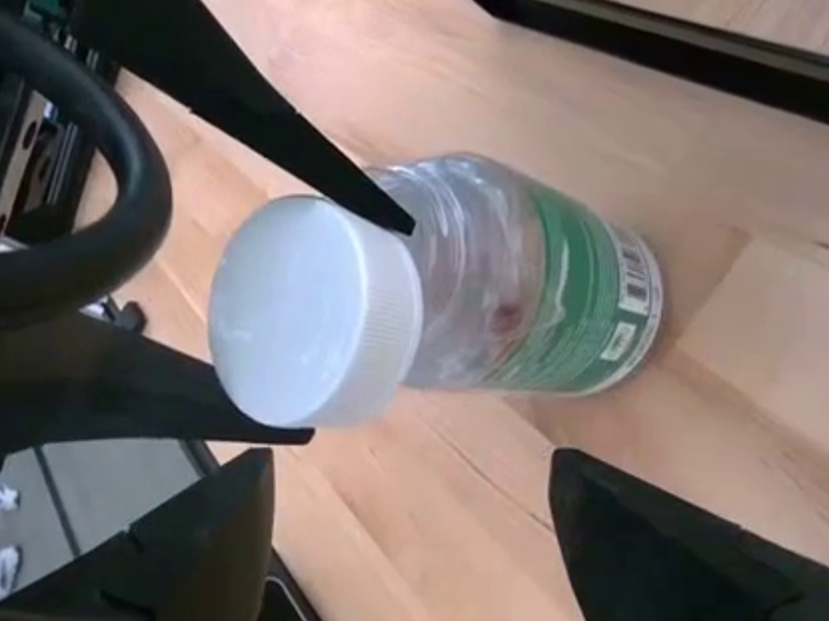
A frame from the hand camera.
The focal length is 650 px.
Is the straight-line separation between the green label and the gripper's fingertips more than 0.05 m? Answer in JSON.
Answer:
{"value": true}
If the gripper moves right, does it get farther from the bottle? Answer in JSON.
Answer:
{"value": false}
